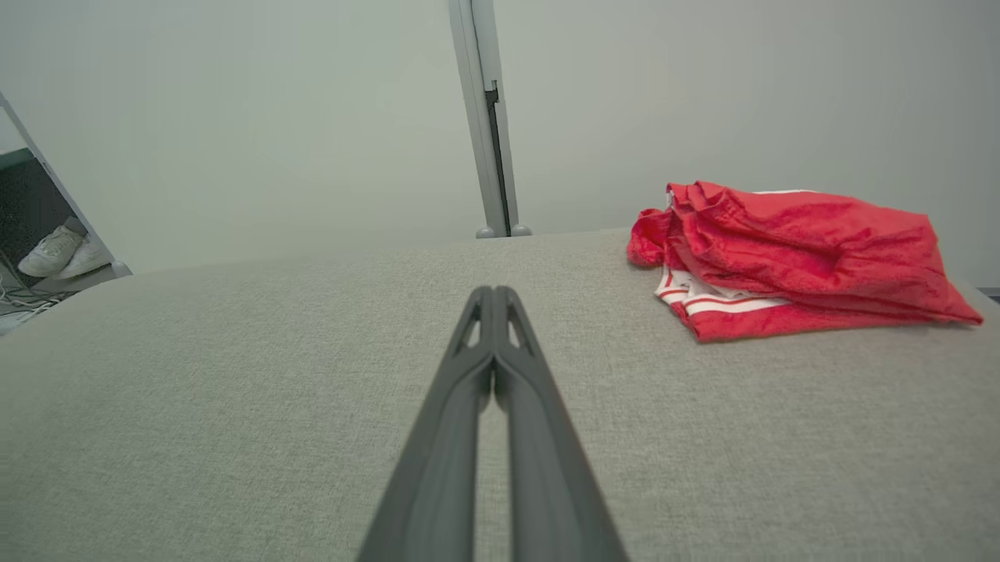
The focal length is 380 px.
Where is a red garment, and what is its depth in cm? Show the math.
Pixel: (824, 254)
Edge pixels: (798, 192), (807, 329)
Size in pixels = sqrt((807 - 798)**2 + (329 - 192)**2) = 137 px
Real size ~ 9.9 cm
Distance from the camera = focal length * real size / size in pixels = 380 * 9.9 / 137 = 27.5 cm
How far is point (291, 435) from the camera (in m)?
0.24
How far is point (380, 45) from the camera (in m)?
0.61
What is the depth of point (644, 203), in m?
0.70
